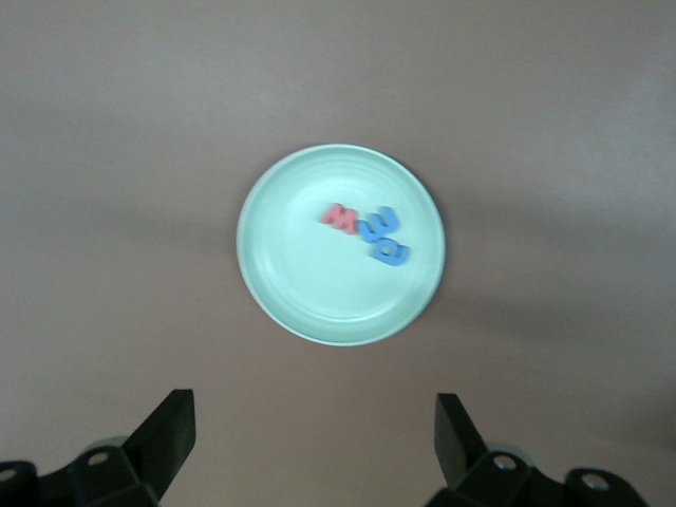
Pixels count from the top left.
The round pale mint-green plate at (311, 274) is positioned to the gripper's left.
Viewed through the wrist-mounted camera, the round pale mint-green plate is displaced vertically from the gripper's boresight by 22 mm up.
The round pale mint-green plate sits 426 mm from the camera.
